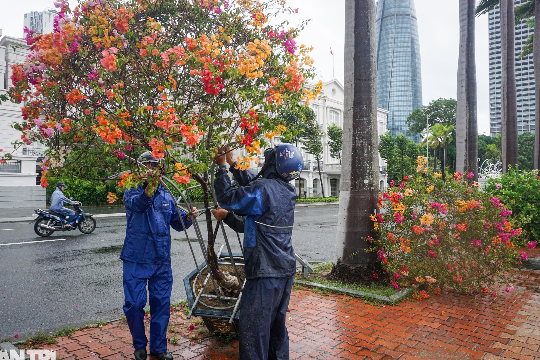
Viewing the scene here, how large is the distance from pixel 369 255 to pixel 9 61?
3250 centimetres

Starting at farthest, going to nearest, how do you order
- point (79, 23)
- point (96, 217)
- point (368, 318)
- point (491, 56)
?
point (491, 56), point (96, 217), point (368, 318), point (79, 23)

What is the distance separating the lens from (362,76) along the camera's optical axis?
5.24 metres

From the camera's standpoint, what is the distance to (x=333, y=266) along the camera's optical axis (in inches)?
216

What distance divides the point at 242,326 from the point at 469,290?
12.6 ft

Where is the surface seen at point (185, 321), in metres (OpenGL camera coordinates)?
(-0.93, -1.56, -3.94)

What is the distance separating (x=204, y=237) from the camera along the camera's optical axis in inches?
432

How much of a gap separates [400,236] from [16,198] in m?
21.6

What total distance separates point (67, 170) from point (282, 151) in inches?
62.7

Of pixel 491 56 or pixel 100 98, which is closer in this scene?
pixel 100 98

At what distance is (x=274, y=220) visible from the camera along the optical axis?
102 inches

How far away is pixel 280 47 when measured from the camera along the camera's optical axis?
10.7 feet

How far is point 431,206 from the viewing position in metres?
5.01

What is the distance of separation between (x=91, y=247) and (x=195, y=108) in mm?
7265

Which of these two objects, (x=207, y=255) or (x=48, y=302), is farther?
(x=48, y=302)

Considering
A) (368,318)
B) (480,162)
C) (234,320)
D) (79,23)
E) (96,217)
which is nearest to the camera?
(79,23)

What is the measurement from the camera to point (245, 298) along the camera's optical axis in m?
2.54

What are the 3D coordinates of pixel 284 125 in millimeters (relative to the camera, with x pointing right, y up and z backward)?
(110, 408, -2697)

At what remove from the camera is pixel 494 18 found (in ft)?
83.4

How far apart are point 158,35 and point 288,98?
1101 millimetres

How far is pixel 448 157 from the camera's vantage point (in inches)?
2351

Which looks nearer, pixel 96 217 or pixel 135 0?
pixel 135 0

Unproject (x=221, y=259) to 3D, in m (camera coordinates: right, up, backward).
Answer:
(-0.54, -0.88, -3.98)
